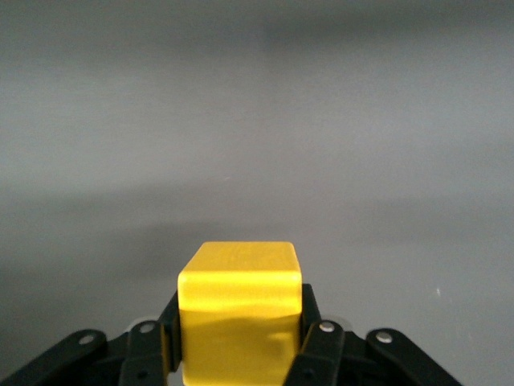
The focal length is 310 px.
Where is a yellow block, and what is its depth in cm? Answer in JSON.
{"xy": [239, 289], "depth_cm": 11.9}
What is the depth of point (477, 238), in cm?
38.8
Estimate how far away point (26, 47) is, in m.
0.328
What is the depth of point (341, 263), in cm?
39.4
